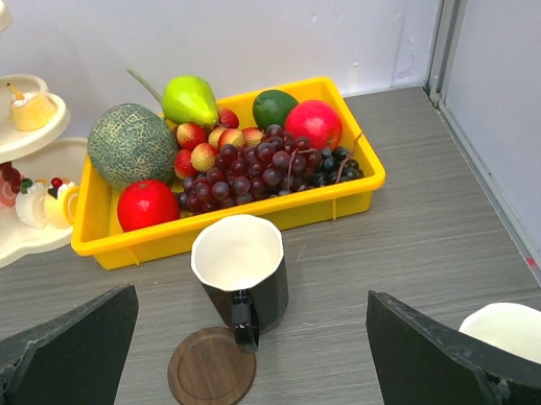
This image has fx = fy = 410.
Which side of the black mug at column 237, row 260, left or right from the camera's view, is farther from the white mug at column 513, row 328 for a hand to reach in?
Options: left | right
left
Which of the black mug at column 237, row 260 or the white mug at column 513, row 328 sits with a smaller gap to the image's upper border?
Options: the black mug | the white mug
the black mug
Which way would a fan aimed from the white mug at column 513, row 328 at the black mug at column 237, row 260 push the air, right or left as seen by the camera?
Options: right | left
left
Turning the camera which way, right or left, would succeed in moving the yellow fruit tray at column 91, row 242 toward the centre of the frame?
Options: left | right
left
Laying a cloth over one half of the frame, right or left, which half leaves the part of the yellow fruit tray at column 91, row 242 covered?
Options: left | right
left
